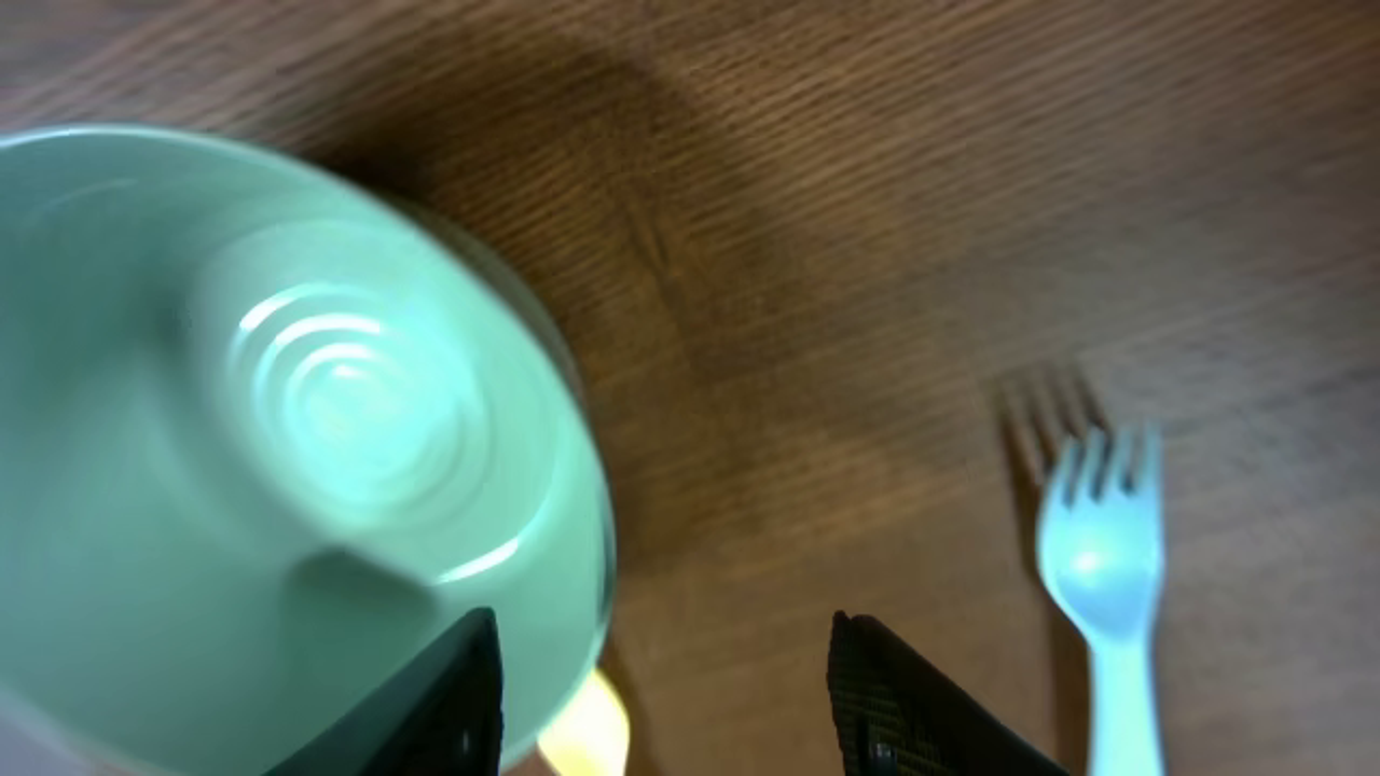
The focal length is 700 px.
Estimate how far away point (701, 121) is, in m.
0.129
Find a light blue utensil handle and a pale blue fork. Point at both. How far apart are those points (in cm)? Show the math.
Light blue utensil handle: pixel (1128, 693), depth ≈ 17.0 cm
Pale blue fork: pixel (1100, 552), depth ≈ 15.5 cm
Difference in the image plane ≈ 4.2 cm
Depth difference = 17.0 − 15.5 = 1.5 cm
Distance = √(difference in the image plane² + depth difference²) = √(4.2² + 1.5²) = 4.5 cm
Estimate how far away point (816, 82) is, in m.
0.126
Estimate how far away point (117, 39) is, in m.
0.126
